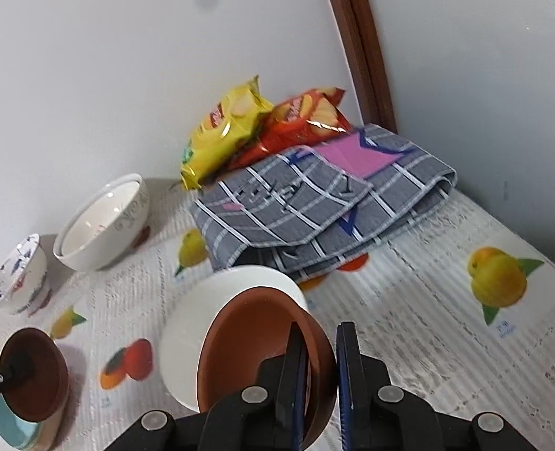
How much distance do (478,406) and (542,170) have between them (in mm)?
313

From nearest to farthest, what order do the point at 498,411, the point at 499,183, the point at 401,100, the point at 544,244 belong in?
1. the point at 498,411
2. the point at 544,244
3. the point at 499,183
4. the point at 401,100

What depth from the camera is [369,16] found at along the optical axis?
47.9 centimetres

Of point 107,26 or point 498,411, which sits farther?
point 107,26

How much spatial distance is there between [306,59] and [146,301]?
495 mm

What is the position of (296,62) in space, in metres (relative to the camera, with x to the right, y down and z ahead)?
(0.027, -0.308, 0.559)

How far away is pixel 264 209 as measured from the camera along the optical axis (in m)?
0.363

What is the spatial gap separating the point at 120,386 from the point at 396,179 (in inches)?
14.36

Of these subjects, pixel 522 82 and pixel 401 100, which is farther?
pixel 401 100

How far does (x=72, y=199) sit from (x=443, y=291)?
25.10 inches

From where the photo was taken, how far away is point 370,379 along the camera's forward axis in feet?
0.260

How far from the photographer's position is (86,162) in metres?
0.529

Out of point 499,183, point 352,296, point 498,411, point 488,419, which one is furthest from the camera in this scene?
point 499,183

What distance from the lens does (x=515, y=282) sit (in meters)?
0.216

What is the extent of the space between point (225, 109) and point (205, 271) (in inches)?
9.76

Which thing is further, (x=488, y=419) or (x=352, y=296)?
(x=352, y=296)

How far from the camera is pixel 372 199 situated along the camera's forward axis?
322 mm

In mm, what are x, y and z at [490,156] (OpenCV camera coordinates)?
(305, -108, 392)

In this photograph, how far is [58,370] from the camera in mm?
285

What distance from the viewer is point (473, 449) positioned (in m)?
0.050

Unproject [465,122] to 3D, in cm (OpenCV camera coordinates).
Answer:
(27.6, -16.2, 41.2)

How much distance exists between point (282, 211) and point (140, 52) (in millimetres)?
394

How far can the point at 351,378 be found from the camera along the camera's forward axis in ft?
0.254
